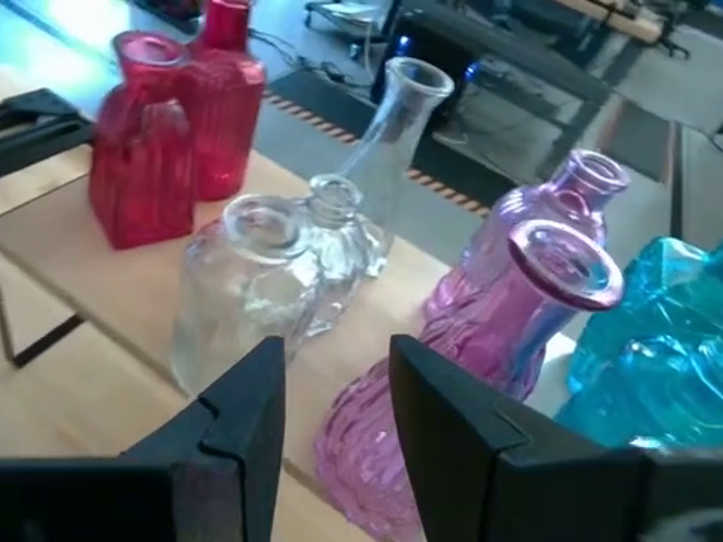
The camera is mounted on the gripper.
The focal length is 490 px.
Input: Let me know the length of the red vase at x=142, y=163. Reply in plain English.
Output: 11.5 cm.
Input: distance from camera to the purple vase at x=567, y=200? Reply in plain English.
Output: Looks like 23.8 cm.
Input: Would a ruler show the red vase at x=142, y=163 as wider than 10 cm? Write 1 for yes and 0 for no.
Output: 0
